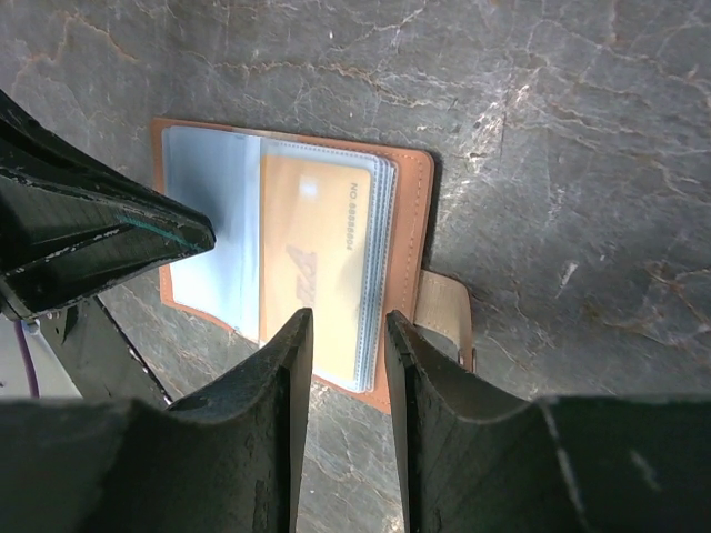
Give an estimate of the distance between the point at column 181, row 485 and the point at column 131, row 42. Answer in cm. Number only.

25.5

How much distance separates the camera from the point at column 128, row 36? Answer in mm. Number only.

230

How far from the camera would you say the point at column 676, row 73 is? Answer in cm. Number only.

10.5

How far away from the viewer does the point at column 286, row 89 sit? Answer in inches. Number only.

6.9

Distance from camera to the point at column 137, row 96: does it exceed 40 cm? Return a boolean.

False

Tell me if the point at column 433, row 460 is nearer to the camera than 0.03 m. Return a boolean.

False

